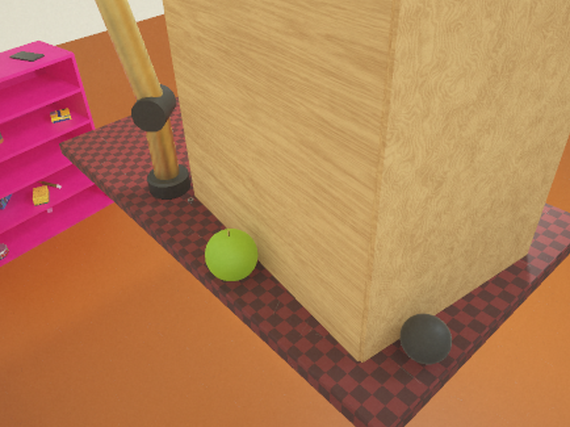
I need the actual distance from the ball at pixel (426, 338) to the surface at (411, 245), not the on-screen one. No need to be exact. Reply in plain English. Looks like 115 mm.
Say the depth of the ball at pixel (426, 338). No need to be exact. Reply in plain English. Maybe 569 mm.
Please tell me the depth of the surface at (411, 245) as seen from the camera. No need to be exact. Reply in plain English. Looks like 530 mm.
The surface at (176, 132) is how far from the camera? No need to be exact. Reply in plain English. Approximately 1073 mm.
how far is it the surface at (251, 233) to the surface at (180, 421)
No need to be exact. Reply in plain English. Just about 1035 mm.
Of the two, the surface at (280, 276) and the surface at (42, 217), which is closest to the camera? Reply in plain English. That would be the surface at (280, 276).
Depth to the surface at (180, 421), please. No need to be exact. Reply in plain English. Maybe 1514 mm.
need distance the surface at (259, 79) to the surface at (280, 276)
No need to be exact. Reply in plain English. That's roughly 289 mm.
